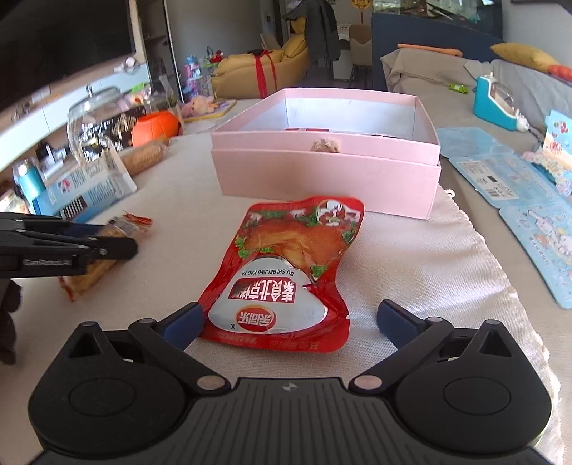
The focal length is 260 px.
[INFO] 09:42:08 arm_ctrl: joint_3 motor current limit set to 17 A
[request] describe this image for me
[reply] A black gripper is in front of a cloth-covered table holding a shiny snack packet and an open pink box, with a cluttered living space behind.
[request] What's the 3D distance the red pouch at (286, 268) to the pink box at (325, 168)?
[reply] 9.4 centimetres
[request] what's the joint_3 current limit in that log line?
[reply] The joint_3 motor current limit is 17 A.
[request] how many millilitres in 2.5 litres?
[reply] 2500 ml
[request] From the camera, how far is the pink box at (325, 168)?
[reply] 20.6 centimetres
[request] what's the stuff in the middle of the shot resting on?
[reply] a table with a pale cloth
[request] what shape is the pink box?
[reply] It's rectangular with an open top.
